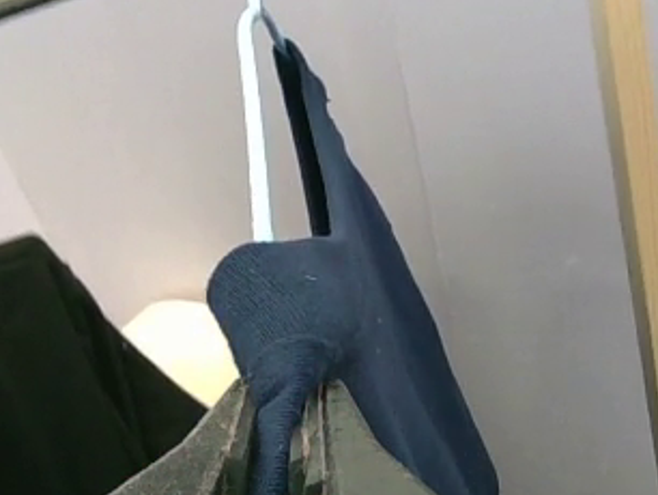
The spot at pixel (x=293, y=373) and the spot at pixel (x=437, y=285): which of them is farther from the lens? The spot at pixel (x=437, y=285) is farther.
At what distance from the camera does the spot at pixel (x=213, y=354) appear (centimeters)? Round it. It's roughly 69 cm from the lens.
Work out how far the spot at pixel (x=497, y=453) is from the camera's viewpoint. Use centimeters. Round it. Maybe 64 cm.
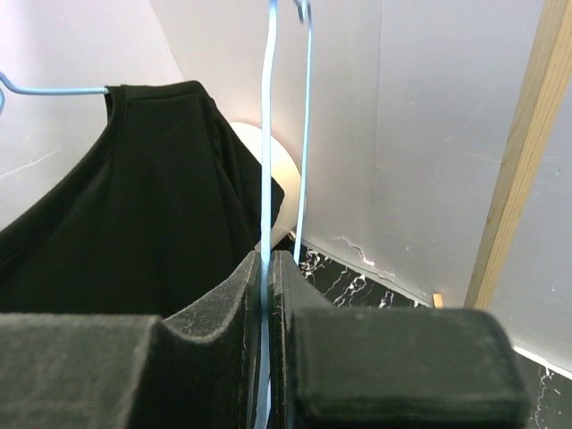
The spot at pixel (x=12, y=132) and the spot at pixel (x=512, y=188): which of them is farther from the lens? The spot at pixel (x=12, y=132) is farther.
At what distance from the camera does the spot at pixel (x=421, y=247) appear (centimeters)? Round it. It's roughly 55 cm from the lens.
Work out how far the spot at pixel (x=320, y=42) is from the camera's viewpoint. Use centimeters. Round it. Maybe 44 cm.
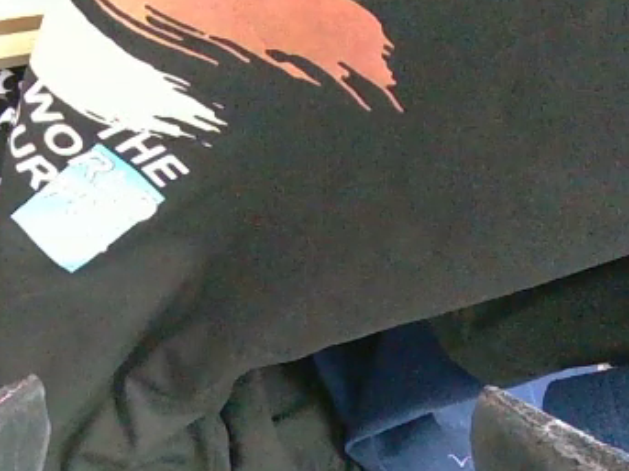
The spot at pixel (x=288, y=123) and the spot at pixel (x=475, y=160): which of them is farther from the lens? The spot at pixel (x=288, y=123) is farther.
At what distance from the camera does the spot at pixel (x=246, y=186) appear (centimeters)? Round it. It's roughly 23 cm from the lens.
Work out how far the spot at pixel (x=123, y=244) is from the camera's viewpoint. Use centimeters. Round it. Maybe 25 cm.
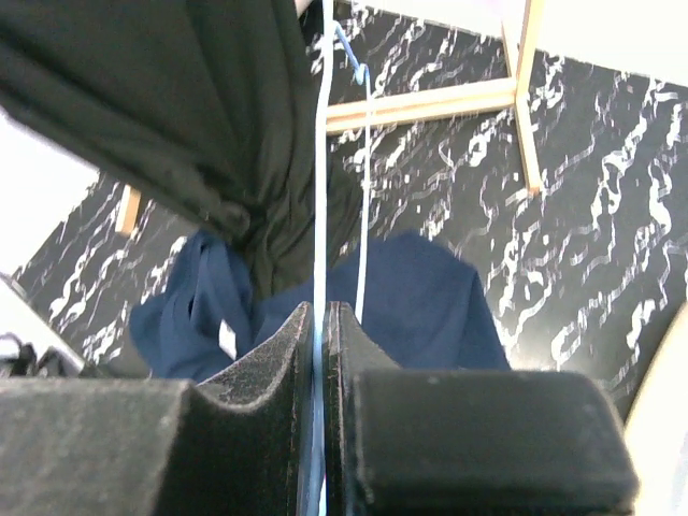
The spot at pixel (x=410, y=43) and the spot at pixel (x=482, y=106): which of them is farther from the lens? The spot at pixel (x=410, y=43) is farther.
At what distance from the camera does the spot at pixel (x=479, y=329) appear (centimeters)? Round it. It's roughly 45 cm from the lens.
Work out how far the spot at pixel (x=360, y=225) is from the camera's viewpoint. Use centimeters. Round it. Maybe 56 cm.
